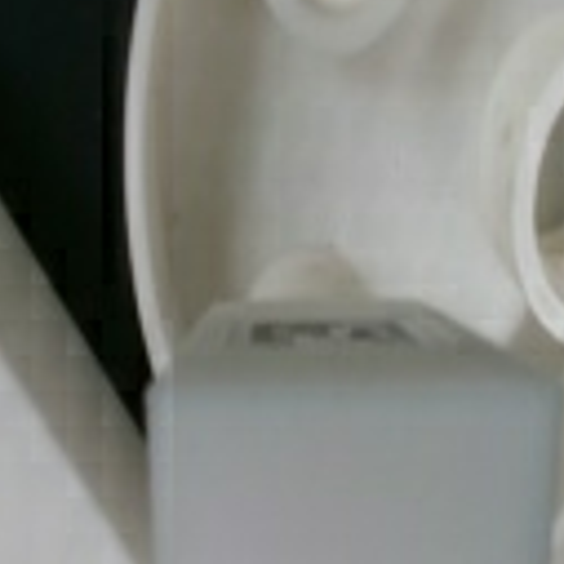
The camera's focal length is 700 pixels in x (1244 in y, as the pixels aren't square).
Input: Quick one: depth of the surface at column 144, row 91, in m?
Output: 0.119 m
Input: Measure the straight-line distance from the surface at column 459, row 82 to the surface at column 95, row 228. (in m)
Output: 0.077 m
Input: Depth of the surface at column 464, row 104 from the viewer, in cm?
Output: 14.1 cm
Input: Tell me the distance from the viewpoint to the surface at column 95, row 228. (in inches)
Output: 5.8 in
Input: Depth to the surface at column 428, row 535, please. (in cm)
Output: 6.4 cm
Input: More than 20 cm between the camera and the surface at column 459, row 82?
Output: No
